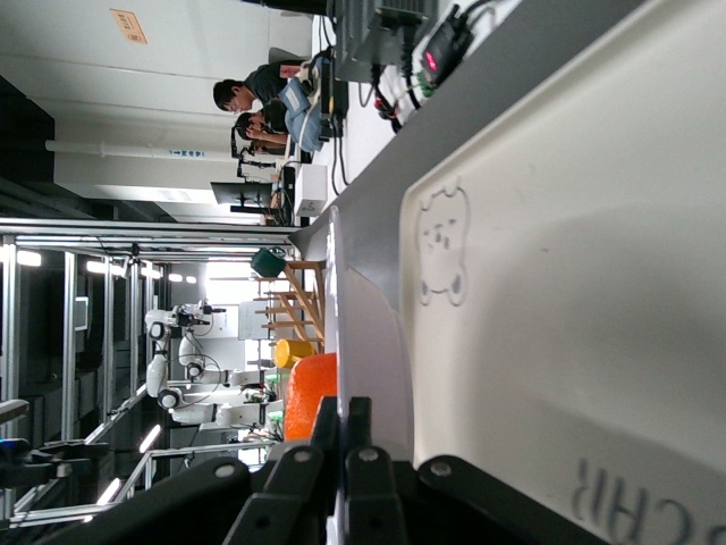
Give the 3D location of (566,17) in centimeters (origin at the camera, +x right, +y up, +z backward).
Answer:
(10.3, 13.2, -22.4)

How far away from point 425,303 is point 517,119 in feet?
0.618

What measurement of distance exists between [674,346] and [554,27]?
0.577ft

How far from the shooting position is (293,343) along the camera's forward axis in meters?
1.006

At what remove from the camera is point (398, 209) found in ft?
1.635

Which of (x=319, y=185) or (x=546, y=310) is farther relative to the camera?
(x=319, y=185)

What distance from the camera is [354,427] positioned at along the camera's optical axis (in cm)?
13.6

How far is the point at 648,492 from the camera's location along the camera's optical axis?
0.548ft

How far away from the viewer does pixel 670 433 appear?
0.159 metres

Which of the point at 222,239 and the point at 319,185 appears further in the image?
the point at 222,239

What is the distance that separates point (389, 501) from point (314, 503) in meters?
0.023

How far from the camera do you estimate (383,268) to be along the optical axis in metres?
0.547

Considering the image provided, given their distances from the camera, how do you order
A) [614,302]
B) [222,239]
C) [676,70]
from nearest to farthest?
[676,70]
[614,302]
[222,239]

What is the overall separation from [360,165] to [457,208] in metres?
0.433

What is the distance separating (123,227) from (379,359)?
143.2 centimetres

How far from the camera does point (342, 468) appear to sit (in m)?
0.135

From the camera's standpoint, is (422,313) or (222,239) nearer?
(422,313)

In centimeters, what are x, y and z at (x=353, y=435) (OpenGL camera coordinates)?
(-0.4, -4.8, -13.1)

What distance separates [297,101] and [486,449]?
1005 mm

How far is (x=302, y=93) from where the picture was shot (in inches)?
42.73

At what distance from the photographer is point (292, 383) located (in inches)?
9.01

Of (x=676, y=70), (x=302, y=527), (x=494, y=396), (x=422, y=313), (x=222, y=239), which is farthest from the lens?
(x=222, y=239)

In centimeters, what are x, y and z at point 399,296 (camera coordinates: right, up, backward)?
(3.5, -2.3, -45.3)
